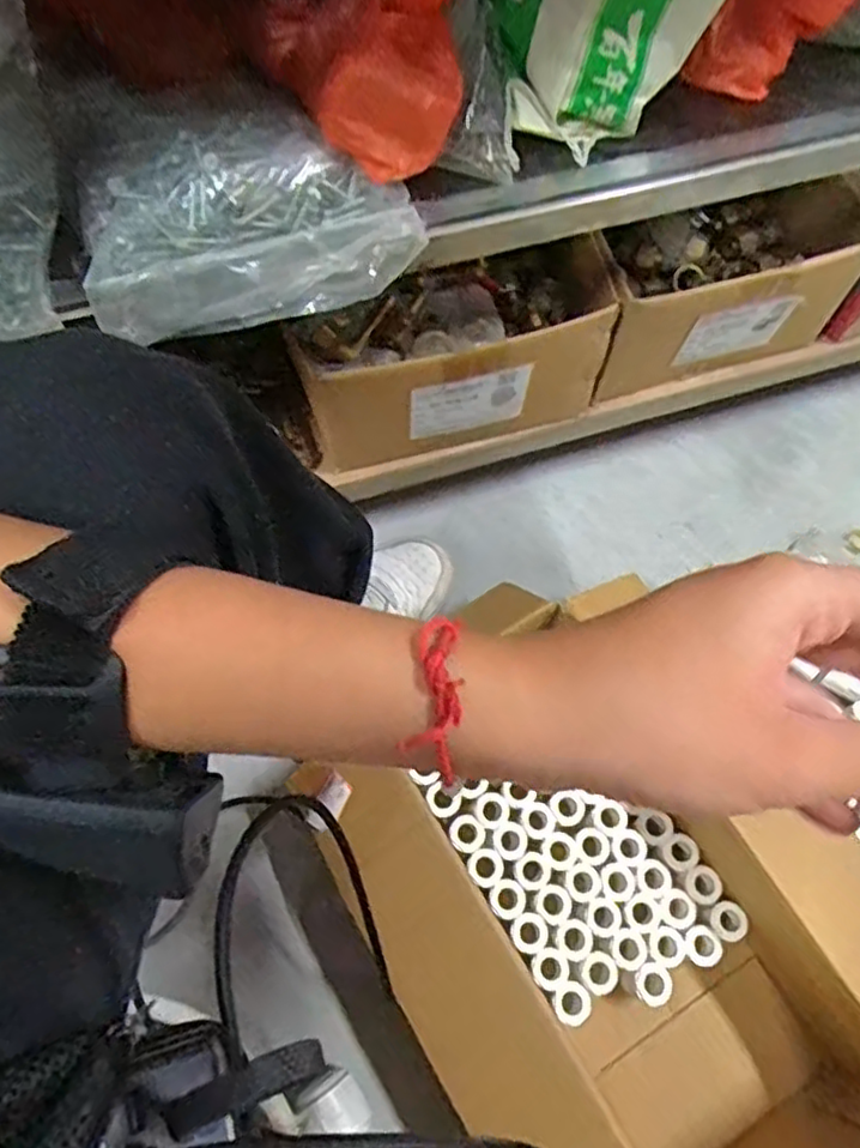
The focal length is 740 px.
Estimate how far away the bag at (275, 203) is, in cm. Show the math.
Endpoints: (81, 225), (424, 225)
Actual span ~ 17.3 cm
Apparent span = 424 - 81 = 343 px
Depth = focal length * actual span / apparent span = 740 * 17.3 / 343 = 37.3 cm
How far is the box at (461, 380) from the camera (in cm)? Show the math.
Endpoints: (302, 389), (619, 311)
Actual span ~ 24.7 cm
Apparent span = sqrt((619 - 302)**2 + (389 - 311)**2) = 326 px
Depth = focal length * actual span / apparent span = 740 * 24.7 / 326 = 56.1 cm
